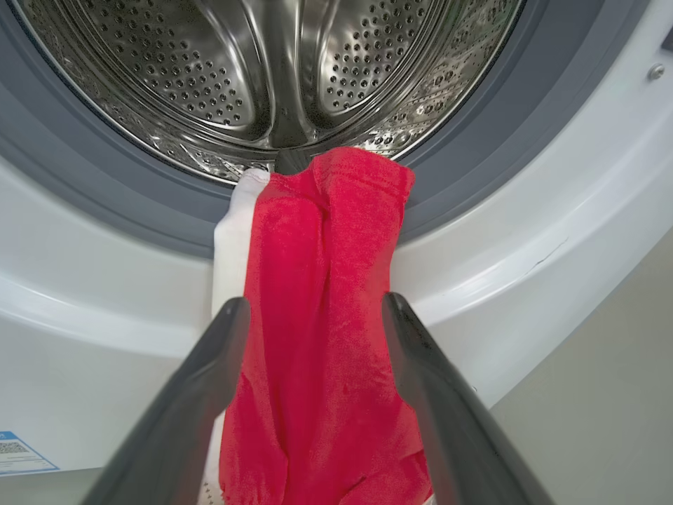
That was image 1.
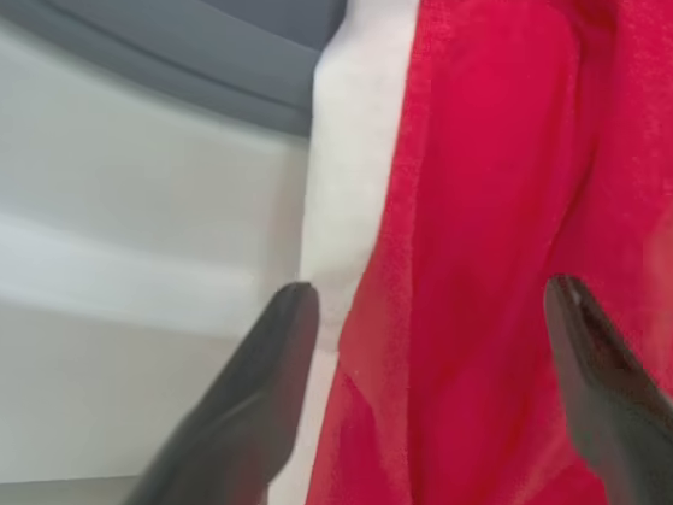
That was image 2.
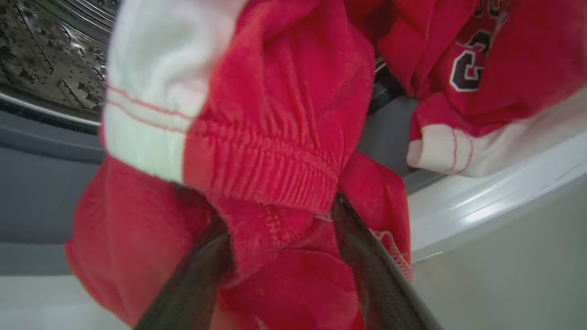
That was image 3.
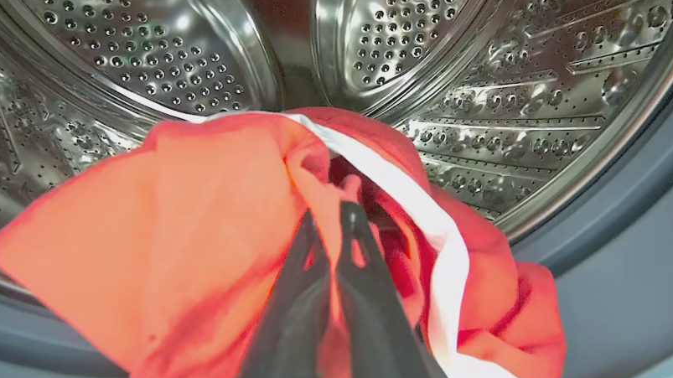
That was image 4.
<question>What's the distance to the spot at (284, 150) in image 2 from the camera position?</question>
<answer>15.7 centimeters</answer>
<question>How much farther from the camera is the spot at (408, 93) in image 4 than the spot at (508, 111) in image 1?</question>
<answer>19.6 centimeters</answer>
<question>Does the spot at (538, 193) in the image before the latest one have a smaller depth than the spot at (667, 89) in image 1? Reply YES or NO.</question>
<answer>YES</answer>
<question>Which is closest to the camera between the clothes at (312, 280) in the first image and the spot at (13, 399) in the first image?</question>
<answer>The clothes at (312, 280) in the first image</answer>
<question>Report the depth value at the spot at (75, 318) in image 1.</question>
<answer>20.0 centimeters</answer>
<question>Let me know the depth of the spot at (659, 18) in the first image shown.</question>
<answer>15.8 centimeters</answer>
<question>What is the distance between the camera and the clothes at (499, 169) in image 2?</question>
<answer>13.2 centimeters</answer>
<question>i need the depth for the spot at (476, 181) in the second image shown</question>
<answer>13.3 centimeters</answer>
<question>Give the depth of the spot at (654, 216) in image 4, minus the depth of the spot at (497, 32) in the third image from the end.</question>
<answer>3.8 centimeters</answer>
